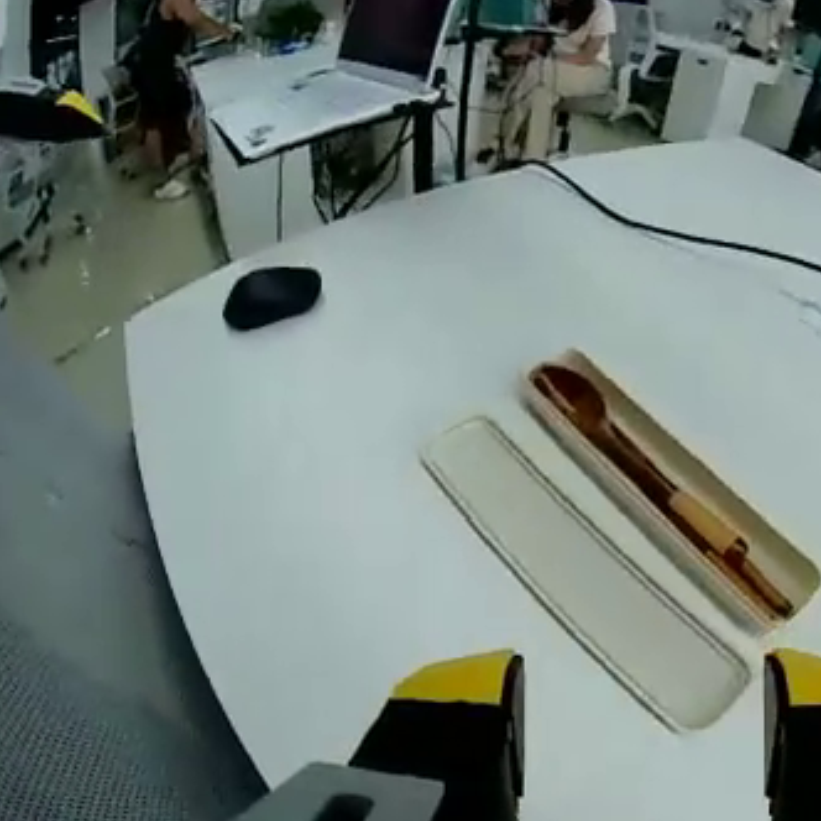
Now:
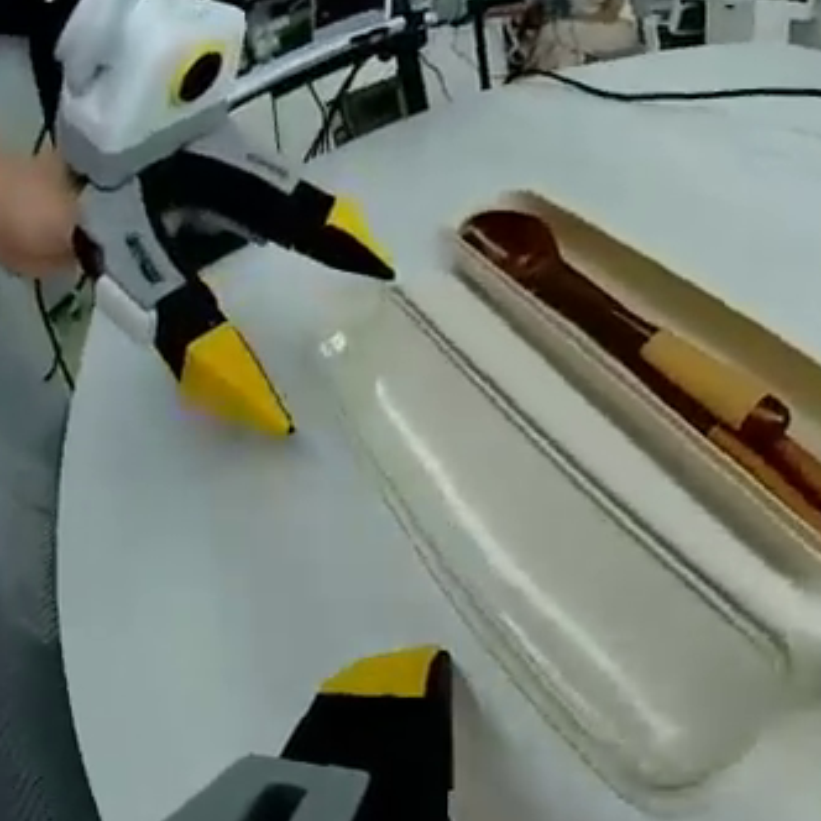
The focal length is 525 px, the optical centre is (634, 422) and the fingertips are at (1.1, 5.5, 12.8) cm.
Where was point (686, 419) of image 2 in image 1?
[693, 543]
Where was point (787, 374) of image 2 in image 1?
[749, 524]
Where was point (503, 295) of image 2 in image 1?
[569, 439]
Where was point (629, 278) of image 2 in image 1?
[658, 446]
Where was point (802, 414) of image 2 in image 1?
[755, 547]
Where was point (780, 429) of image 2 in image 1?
[743, 555]
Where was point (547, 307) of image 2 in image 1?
[604, 458]
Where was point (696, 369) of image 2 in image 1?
[700, 518]
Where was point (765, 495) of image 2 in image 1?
[732, 588]
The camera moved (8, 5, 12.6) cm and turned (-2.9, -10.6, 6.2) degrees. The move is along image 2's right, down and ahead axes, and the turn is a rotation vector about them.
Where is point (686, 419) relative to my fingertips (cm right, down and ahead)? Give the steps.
Same point in image 1: (693, 543)
Lens distortion: small
Corrected for the turn = (693, 543) rotated by (2.9, 10.6, -6.2) degrees = (805, 507)
Parallax in x = 805 - 686 = 119 px
Pixels from centre = 805 - 634 = 171 px
Depth = (focal length * move right - pixels from centre * move ahead) / parallax = (525 * 8 - 171 * 12.6) / 119 = (4200 - 2154.6) / 119 = 2045.4 / 119 = 17.2 cm
Right of the camera = (x - centre x) * depth / focal length = (686 - 634) * 17.2 / 525 = 1.7 cm
Down from the camera = (y - centre y) * depth / focal length = (419 - 422) * 17.2 / 525 = -0.1 cm
From the fingertips = (right, down, depth) - fingertips = (1.7, -0.1, 17.2) - (1.1, 5.5, 12.8) = (0.6, -5.6, 4.4) cm
Between the fingers? no
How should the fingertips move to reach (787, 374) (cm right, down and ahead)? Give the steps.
Same point in image 1: (749, 524)
Lens distortion: small
Corrected for the turn = (749, 524) rotated by (2.9, 10.6, -6.2) degrees = (865, 483)
Parallax in y = 483 - 374 = 109 px
Pixels from centre = 483 - 422 = 61 px
Depth = (focal length * move down - pixels from centre * move ahead) / parallax = (525 * 5 - 61 * 12.6) / 109 = (2625 - 768.6) / 109 = 1856.4 / 109 = 17.0 cm
Right of the camera ~ 5.1 cm
Down from the camera ~ -1.6 cm
From the fingertips = (right, down, depth) - fingertips = (5.1, -1.6, 17.0) - (1.1, 5.5, 12.8) = (4.0, -7.1, 4.2) cm
Between the fingers? no
